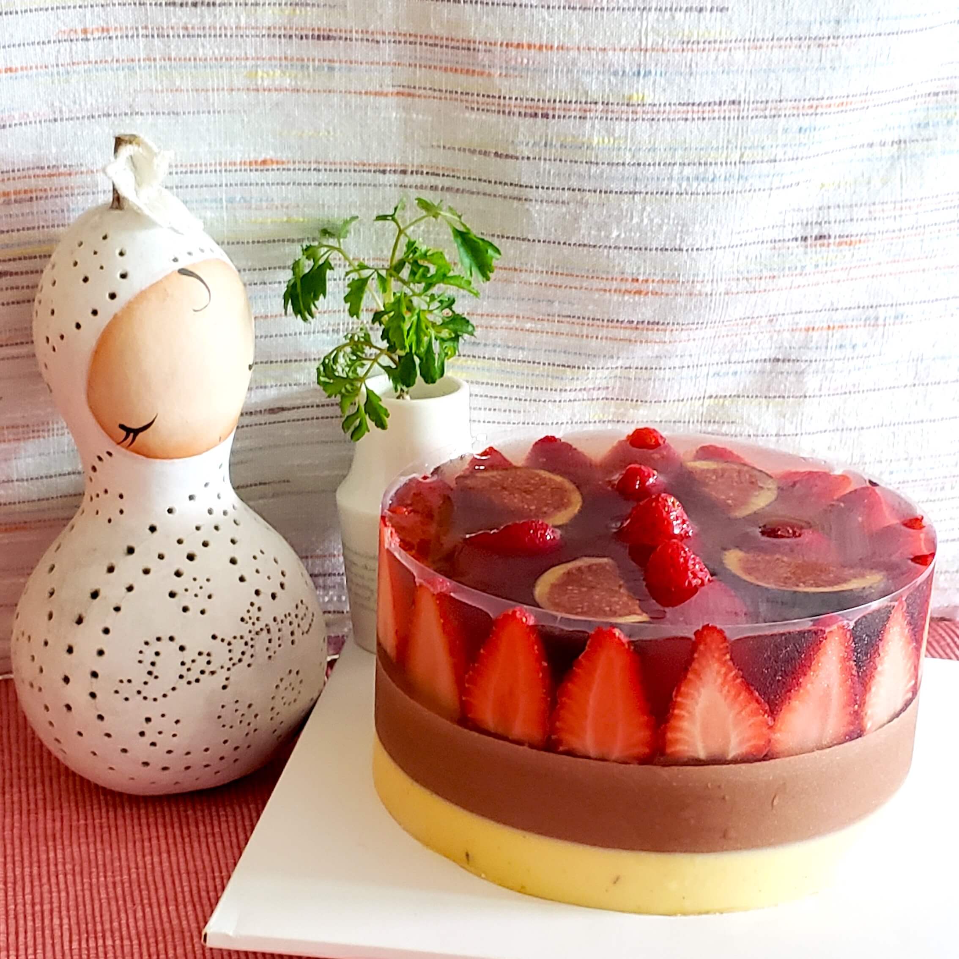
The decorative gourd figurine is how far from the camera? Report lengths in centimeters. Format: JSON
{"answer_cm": 66}
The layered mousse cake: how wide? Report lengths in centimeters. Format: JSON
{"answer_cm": 17}
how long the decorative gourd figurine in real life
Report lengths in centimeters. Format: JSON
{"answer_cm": 22}
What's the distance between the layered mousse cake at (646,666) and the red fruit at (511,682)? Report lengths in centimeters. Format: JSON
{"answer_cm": 4}
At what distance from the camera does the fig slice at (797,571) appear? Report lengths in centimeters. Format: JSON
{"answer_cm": 61}
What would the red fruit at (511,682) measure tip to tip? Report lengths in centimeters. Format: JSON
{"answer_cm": 4}
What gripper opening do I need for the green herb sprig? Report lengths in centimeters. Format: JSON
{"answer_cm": 9}
